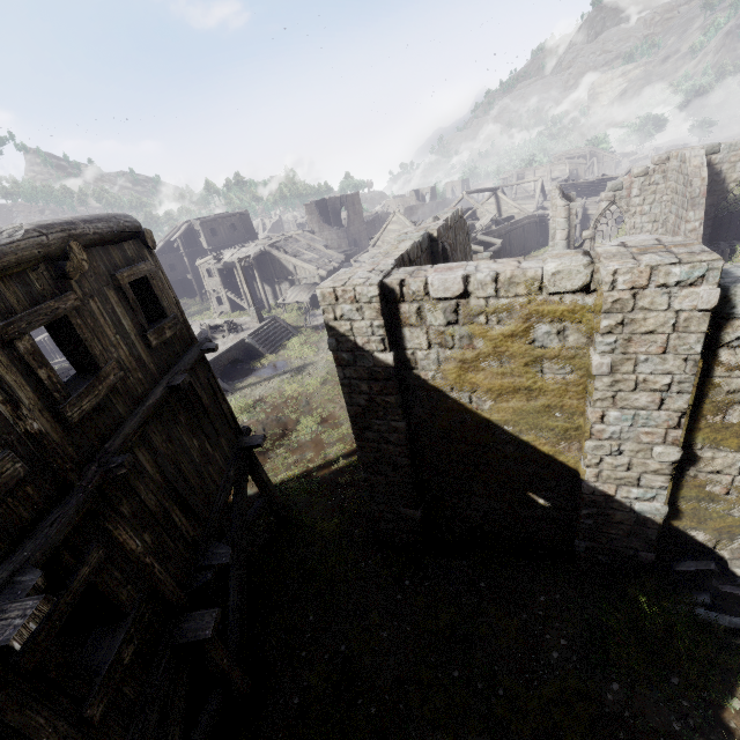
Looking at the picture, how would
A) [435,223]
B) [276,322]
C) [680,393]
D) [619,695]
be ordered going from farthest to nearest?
[276,322] → [435,223] → [619,695] → [680,393]

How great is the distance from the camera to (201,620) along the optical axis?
5.80m

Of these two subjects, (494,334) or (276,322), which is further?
(276,322)

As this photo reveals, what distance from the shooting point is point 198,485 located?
24.3ft

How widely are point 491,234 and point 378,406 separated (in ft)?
99.8

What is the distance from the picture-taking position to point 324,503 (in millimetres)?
12766

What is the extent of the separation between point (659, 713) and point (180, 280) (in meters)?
56.5

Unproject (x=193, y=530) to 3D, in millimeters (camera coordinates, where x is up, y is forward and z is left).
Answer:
(-2981, 6887, 3282)

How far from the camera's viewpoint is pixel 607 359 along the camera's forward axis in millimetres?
5652

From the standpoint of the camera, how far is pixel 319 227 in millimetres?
52750

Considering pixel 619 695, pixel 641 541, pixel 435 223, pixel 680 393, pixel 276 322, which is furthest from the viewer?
pixel 276 322

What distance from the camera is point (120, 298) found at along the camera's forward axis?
639 centimetres

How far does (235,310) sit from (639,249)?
3539cm

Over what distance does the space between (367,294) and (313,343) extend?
64.9ft

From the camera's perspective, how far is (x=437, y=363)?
7184mm

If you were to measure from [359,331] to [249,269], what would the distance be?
32991mm

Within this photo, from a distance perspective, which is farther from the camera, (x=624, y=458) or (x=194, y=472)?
(x=194, y=472)

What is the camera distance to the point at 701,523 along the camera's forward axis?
683 centimetres

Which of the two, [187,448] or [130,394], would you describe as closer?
[130,394]

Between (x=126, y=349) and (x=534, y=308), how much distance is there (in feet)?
22.4

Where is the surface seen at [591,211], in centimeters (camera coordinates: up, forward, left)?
(1738, 4044, -2420)

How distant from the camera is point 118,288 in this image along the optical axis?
639 cm

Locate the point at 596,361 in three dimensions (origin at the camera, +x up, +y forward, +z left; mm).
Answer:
(134, 5727, -3499)
